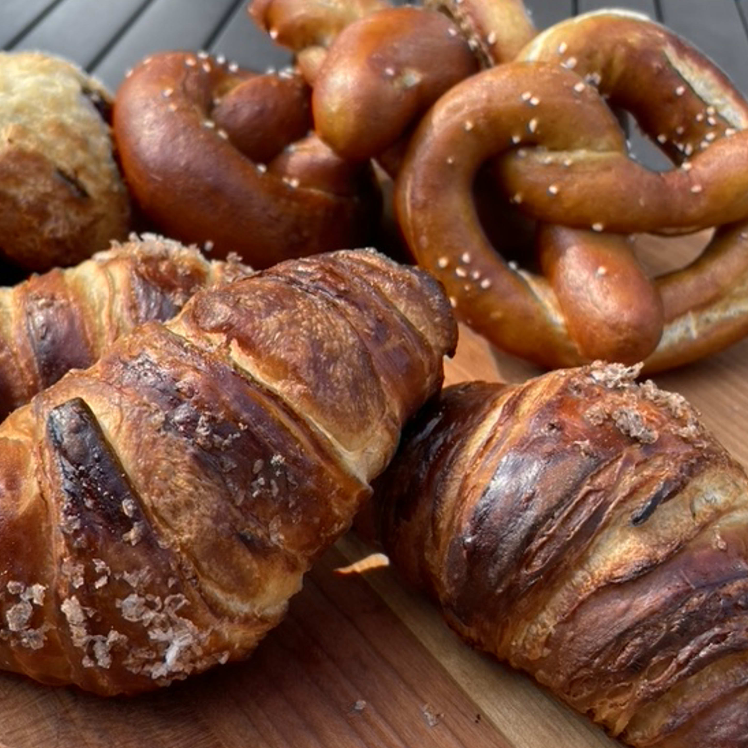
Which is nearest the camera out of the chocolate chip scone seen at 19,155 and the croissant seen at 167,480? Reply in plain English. From the camera's viewpoint, the closer of the chocolate chip scone seen at 19,155 and the croissant seen at 167,480 is the croissant.
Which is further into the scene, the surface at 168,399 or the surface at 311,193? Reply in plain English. As for the surface at 168,399 and the surface at 311,193, the farther away is the surface at 311,193.
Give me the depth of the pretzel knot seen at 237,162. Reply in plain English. The camera is separated from the pretzel knot seen at 237,162 by 50.3 centimeters.
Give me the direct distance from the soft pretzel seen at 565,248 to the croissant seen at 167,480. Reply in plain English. As the crow flies, the soft pretzel seen at 565,248 to the croissant seen at 167,480 is 18.0 centimeters.
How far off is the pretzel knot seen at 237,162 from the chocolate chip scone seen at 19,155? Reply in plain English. The distance from the chocolate chip scone seen at 19,155 to the pretzel knot seen at 237,162 is 7.0 centimeters.
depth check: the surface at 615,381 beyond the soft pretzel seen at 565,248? no
